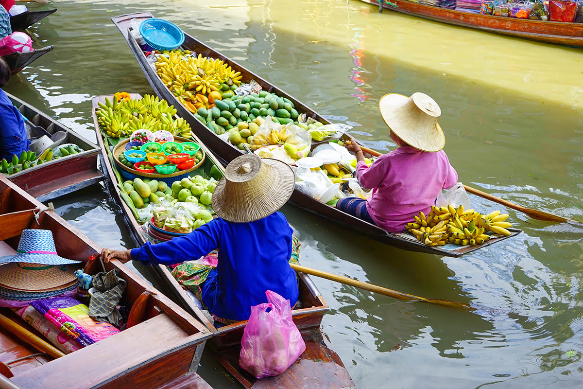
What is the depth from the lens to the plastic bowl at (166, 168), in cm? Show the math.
Opposite edges: (154, 166), (177, 165)
True span across the view: about 21.5 cm
Apparent span = sqrt((177 - 154)^2 + (166 - 165)^2) = 23 px
Focal length: about 460 px
Distance = focal length * true span / apparent span = 460 * 21.5 / 23 = 430.0 cm
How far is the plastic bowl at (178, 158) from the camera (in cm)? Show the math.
Opposite edges: (168, 158), (189, 155)
True span across the view: about 20.9 cm
Apparent span = sqrt((189 - 168)^2 + (158 - 155)^2) = 21 px
Distance = focal length * true span / apparent span = 460 * 20.9 / 21 = 457.8 cm
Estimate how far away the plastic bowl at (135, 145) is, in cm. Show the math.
Opposite edges: (125, 146), (144, 143)
True span across the view: about 20.5 cm
Apparent span = sqrt((144 - 125)^2 + (146 - 143)^2) = 19 px
Distance = focal length * true span / apparent span = 460 * 20.5 / 19 = 496.3 cm
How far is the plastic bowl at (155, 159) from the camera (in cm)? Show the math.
Opposite edges: (147, 159), (167, 156)
True span across the view: about 19.0 cm
Apparent span = sqrt((167 - 147)^2 + (159 - 156)^2) = 20 px
Distance = focal length * true span / apparent span = 460 * 19.0 / 20 = 437.0 cm
